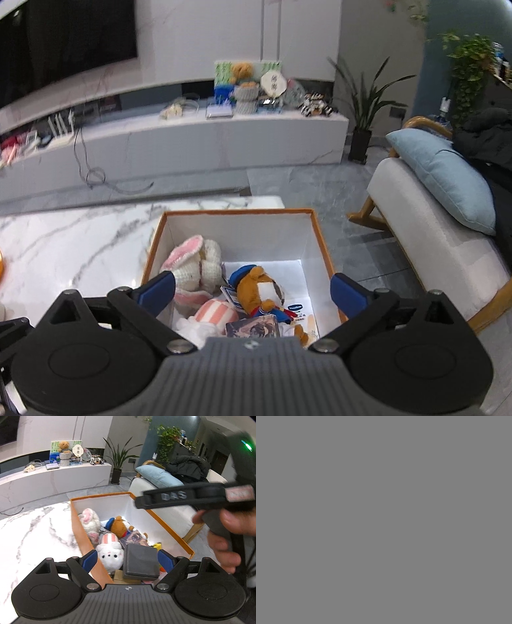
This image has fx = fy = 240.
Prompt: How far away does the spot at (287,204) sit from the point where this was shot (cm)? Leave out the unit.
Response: 119.2

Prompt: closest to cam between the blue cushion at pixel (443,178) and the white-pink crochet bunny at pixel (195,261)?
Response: white-pink crochet bunny

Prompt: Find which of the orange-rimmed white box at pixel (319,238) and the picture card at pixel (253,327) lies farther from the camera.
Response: orange-rimmed white box

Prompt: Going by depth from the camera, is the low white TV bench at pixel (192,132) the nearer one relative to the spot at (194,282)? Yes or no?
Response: no

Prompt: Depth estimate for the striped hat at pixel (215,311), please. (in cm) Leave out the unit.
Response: 27.7

